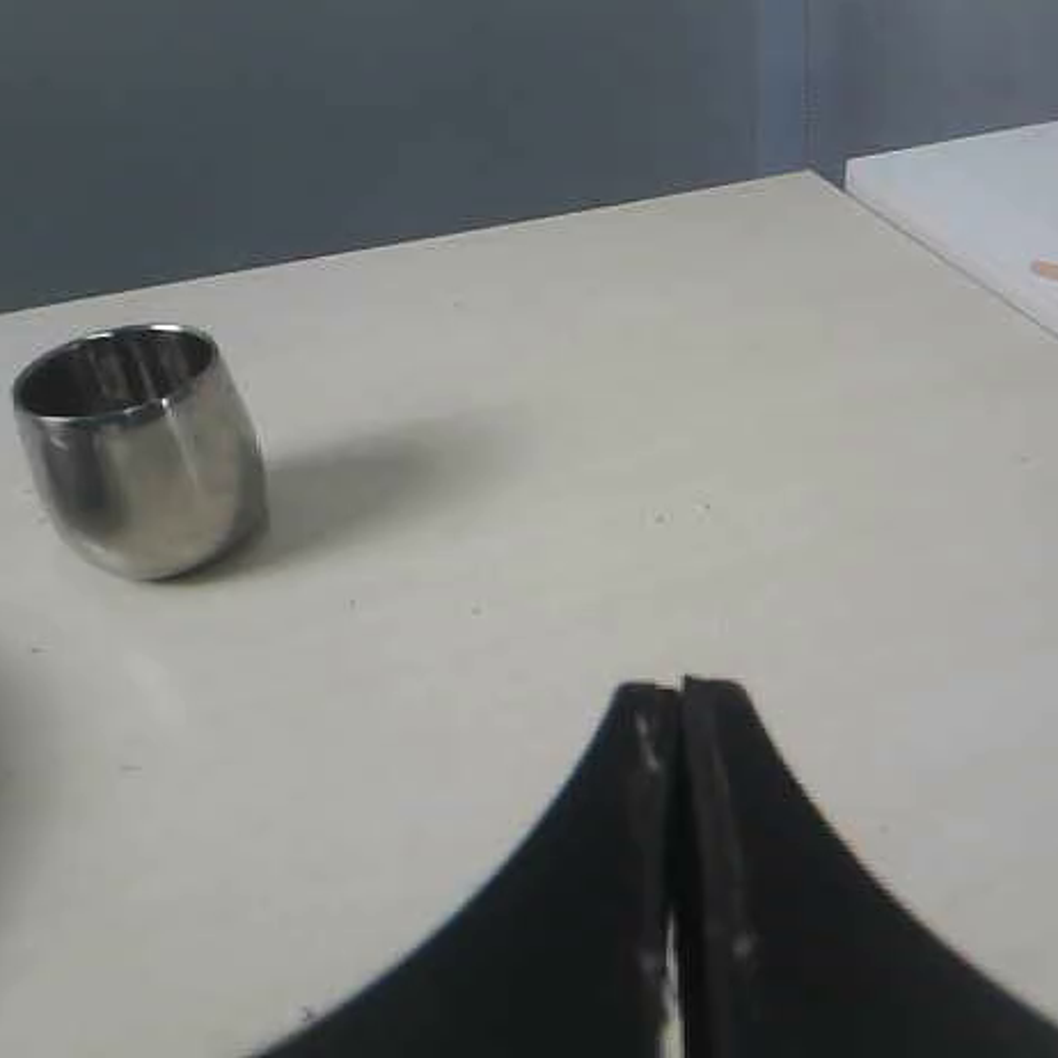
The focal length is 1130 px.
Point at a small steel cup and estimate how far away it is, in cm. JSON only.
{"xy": [143, 452], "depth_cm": 38.2}
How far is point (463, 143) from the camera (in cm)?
74.4
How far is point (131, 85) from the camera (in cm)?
65.4
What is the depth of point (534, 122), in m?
0.759
